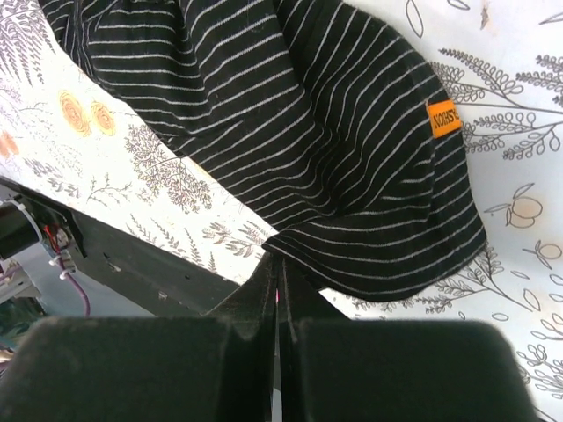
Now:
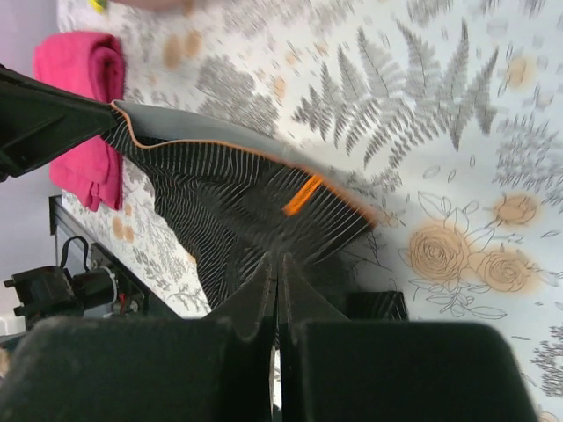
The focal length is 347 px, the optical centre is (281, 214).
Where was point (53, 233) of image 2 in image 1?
out of view
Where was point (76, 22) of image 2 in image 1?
out of view
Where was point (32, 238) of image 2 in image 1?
out of view
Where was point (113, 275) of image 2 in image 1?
[21, 206]
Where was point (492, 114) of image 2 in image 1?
out of view
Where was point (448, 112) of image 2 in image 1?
out of view
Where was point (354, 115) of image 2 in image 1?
out of view
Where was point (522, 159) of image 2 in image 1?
out of view
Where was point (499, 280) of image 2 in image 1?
out of view
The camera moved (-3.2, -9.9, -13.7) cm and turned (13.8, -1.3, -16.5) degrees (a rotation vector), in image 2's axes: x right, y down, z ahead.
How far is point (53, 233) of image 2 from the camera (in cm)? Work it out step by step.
Match in image 1: out of view, so can't triangulate
Depth ≈ 79.2 cm
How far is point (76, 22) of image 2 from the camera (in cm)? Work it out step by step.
Match in image 1: out of view, so can't triangulate
Depth ≈ 56.7 cm
